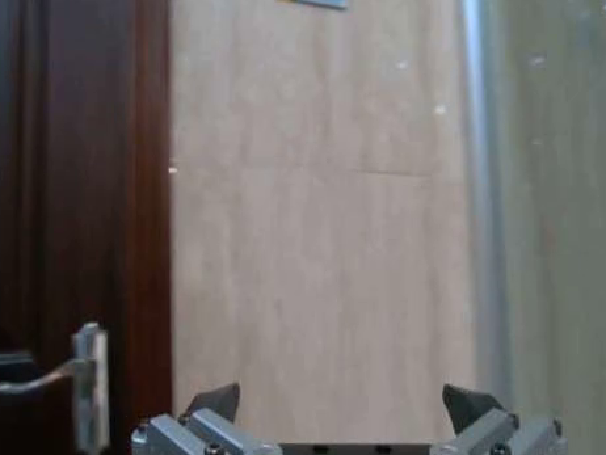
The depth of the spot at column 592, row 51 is 87 centimetres.
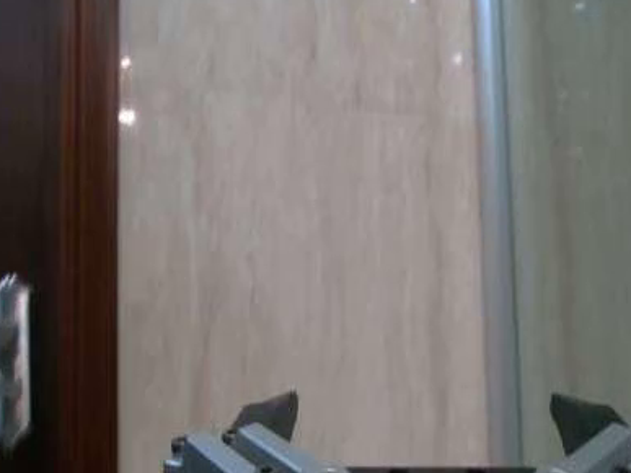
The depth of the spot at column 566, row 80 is 67 centimetres.
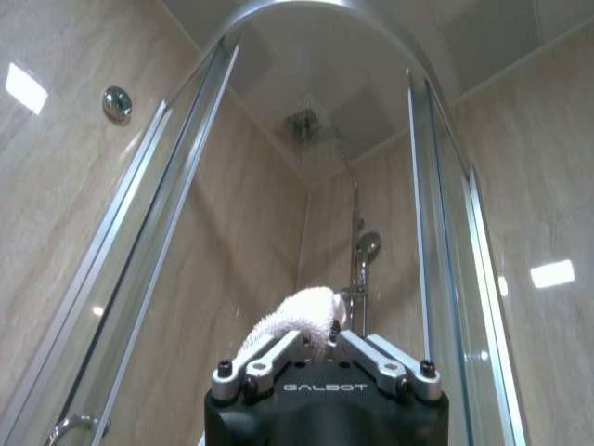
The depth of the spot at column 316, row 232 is 161 centimetres.
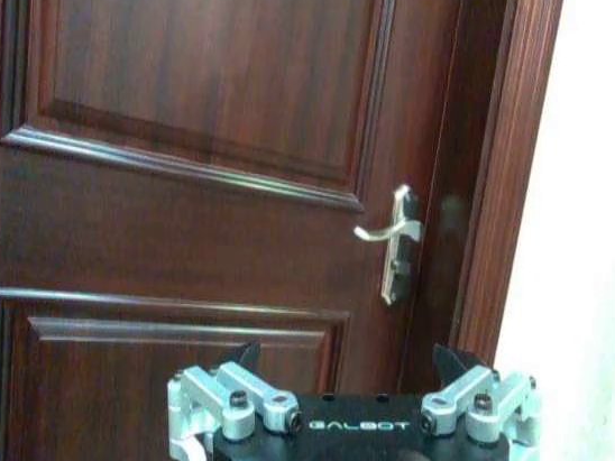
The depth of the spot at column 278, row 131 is 49 centimetres.
